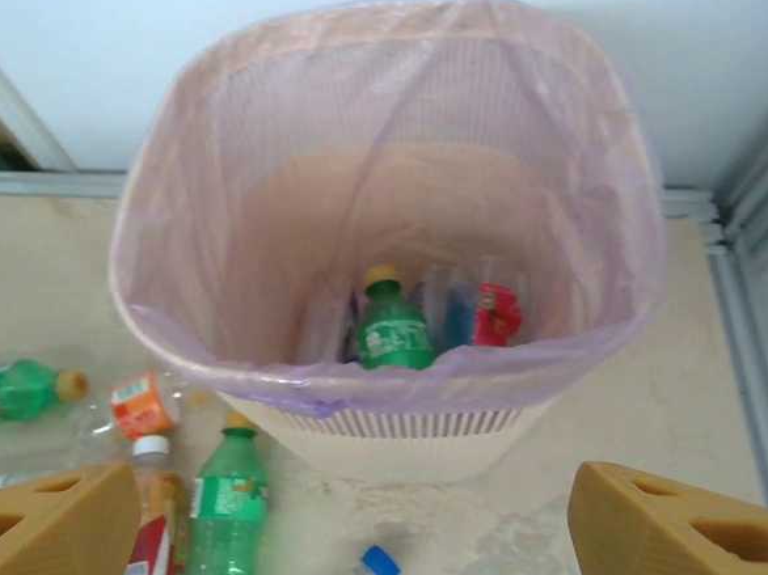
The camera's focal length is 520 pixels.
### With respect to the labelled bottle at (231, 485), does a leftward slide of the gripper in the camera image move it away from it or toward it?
toward it

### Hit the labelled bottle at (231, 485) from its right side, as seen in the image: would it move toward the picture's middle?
no

